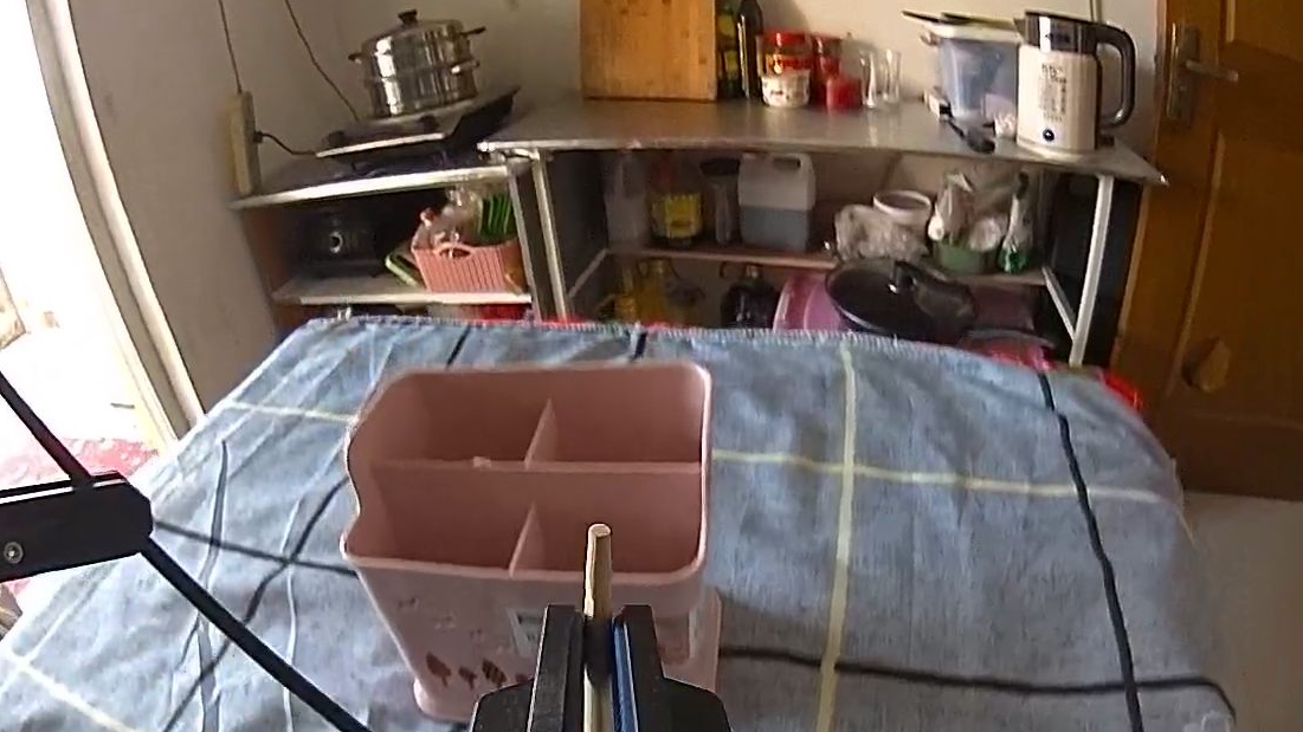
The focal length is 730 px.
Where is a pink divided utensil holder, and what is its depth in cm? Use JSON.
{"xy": [485, 471], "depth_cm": 29.8}
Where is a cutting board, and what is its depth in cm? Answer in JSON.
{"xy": [650, 39], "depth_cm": 138.7}
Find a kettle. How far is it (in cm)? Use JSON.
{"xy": [1057, 71], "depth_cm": 84.5}
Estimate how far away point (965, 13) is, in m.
1.17
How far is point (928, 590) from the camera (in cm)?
35.5
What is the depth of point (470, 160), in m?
1.30
